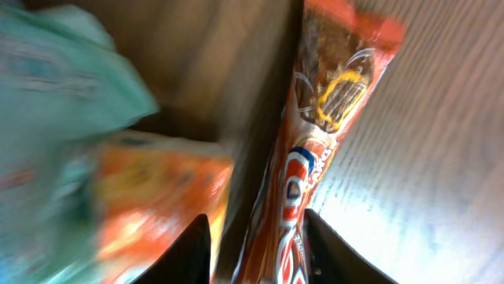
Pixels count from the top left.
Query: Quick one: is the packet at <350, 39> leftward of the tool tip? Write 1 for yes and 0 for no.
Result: 0
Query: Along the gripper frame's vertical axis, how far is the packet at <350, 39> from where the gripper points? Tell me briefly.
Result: You need 6.5 cm up.
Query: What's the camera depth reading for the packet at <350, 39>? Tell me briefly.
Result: Estimated at 11.3 cm.
